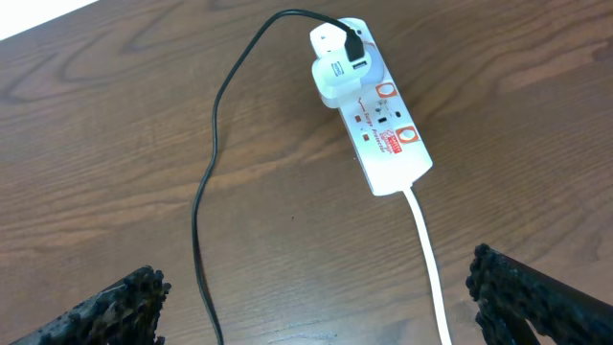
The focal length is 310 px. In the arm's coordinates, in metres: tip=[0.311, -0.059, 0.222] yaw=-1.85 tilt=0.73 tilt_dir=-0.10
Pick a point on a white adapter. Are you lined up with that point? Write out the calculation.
White adapter: at (356, 85)
Where the gripper would land if it went straight down: (339, 271)
Offset right in the image ≈ 0.023 m
Offset up in the image ≈ 0.174 m
Image right, in the arm's axes = (cos(yaw), sin(yaw)) = (cos(-1.85), sin(-1.85)) = (-0.276, -0.961)
Image up, in the arm's axes = (-sin(yaw), cos(yaw)) = (0.961, -0.276)
Move = offset right × image right + offset up × image up = 0.023 × (-0.276, -0.961) + 0.174 × (0.961, -0.276) = (0.161, -0.070) m
Target = tip + move = (0.311, -0.059) + (0.161, -0.070) = (0.472, -0.129) m
Length of the move = √(0.161² + (-0.070)²) = 0.176 m
Lined up (within 0.02 m)? 0.176 ≥ 0.02, so no
